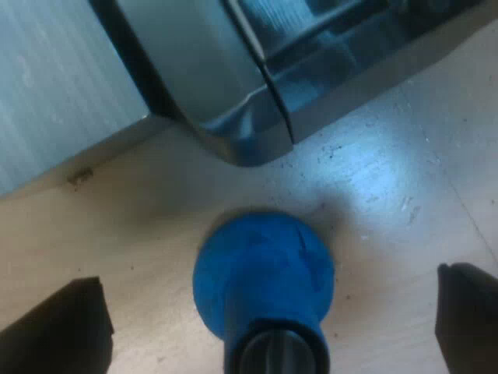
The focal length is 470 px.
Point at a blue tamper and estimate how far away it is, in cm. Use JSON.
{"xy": [263, 272], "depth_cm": 14.0}
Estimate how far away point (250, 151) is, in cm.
12.9
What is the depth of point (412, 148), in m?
0.17
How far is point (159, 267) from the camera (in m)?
0.17
